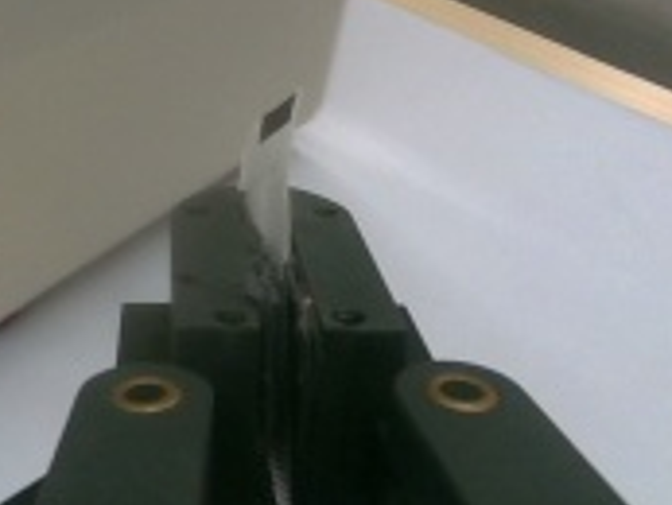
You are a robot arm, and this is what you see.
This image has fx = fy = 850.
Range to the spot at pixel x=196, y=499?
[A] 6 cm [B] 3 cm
A
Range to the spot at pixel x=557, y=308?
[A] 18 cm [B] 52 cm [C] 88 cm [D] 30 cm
D
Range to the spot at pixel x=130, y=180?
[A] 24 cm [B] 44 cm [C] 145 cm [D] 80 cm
A
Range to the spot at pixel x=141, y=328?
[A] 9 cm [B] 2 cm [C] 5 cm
A
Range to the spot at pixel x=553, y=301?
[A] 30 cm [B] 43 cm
A
